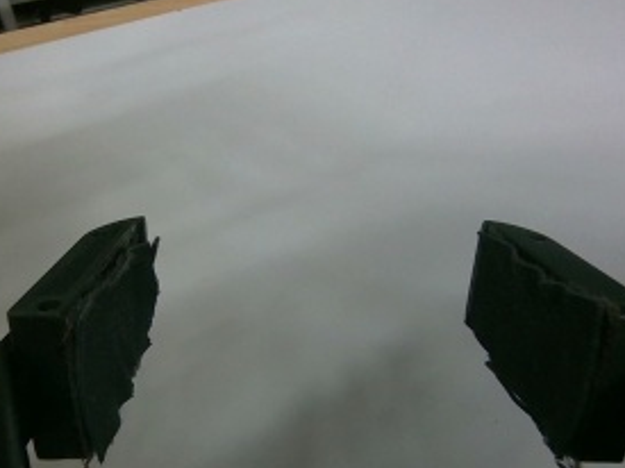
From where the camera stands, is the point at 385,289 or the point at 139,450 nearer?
the point at 139,450

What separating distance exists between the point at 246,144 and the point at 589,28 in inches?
12.48

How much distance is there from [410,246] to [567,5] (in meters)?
0.354

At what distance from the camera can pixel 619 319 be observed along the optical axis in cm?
7.1

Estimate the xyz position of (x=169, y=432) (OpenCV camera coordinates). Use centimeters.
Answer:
(-4.8, 6.7, 16.1)

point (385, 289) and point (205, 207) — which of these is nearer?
point (385, 289)

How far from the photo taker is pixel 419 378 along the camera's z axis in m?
0.182

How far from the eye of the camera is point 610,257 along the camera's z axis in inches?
9.12

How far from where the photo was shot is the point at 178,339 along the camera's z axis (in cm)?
18.7

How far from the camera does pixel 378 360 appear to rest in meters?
0.186

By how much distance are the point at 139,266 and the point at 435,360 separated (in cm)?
13.3

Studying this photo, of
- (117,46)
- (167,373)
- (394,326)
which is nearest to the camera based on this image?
(167,373)

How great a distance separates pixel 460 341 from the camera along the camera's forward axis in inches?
7.65

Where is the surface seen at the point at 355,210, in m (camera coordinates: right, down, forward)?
(0.021, -0.012, 0.247)

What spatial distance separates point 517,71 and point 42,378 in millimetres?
372

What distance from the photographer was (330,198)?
0.252m

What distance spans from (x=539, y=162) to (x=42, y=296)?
0.898 feet

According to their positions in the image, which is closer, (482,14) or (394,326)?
(394,326)

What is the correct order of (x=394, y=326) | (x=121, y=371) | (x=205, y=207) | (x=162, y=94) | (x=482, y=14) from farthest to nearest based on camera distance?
(x=482, y=14)
(x=162, y=94)
(x=205, y=207)
(x=394, y=326)
(x=121, y=371)

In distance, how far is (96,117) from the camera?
0.299m

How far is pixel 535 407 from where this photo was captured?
0.086 meters

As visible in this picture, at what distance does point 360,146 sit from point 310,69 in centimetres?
10.0

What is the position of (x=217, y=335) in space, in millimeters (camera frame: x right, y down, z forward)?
(-37, 39, 190)
